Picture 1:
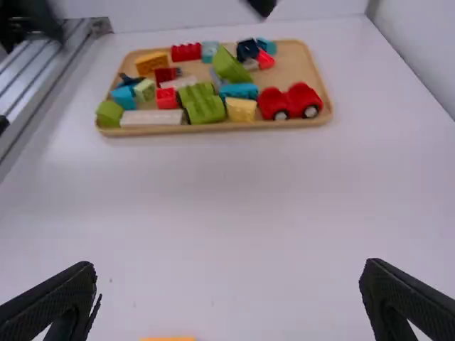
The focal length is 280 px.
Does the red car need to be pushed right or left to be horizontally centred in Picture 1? left
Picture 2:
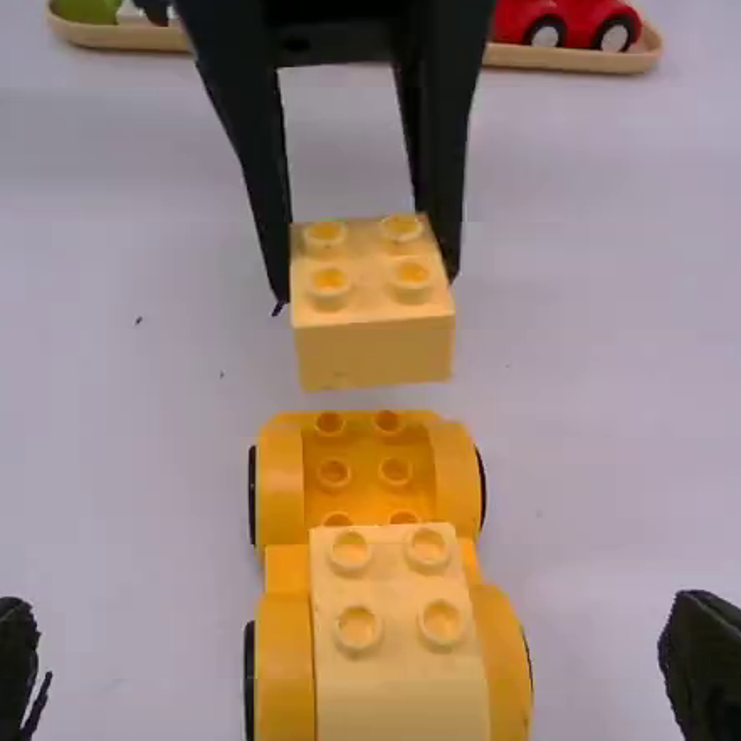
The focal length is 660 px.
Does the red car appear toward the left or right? right
